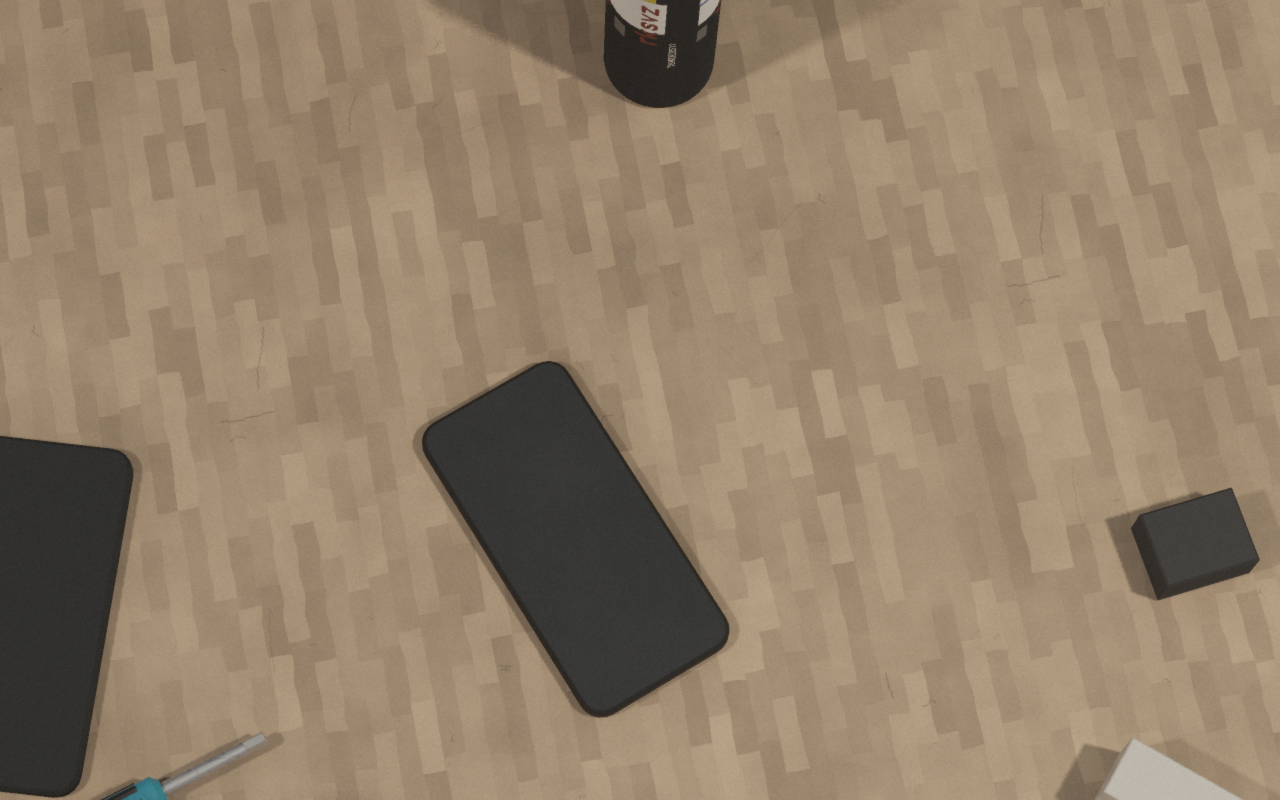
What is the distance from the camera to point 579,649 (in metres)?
1.373

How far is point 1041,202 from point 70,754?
0.519 metres

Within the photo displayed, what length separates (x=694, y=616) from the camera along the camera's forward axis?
1.379 meters

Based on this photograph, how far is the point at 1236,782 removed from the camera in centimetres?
137.0

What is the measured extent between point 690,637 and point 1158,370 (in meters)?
0.256

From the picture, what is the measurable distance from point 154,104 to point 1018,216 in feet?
1.360

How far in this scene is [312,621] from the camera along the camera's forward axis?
138.2 centimetres

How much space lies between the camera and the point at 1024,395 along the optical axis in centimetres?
142.6

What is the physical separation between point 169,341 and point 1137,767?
0.482m

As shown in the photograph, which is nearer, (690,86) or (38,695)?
(38,695)

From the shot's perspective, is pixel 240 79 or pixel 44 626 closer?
pixel 44 626

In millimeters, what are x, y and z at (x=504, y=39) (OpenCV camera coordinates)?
(-65, -174, 1477)

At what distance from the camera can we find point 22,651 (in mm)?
1366

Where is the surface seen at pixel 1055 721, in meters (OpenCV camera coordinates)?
(0.187, 0.144, 1.377)

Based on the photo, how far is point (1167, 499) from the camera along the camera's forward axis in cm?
141.1

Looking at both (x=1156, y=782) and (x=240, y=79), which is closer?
(x=1156, y=782)

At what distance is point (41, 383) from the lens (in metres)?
1.415
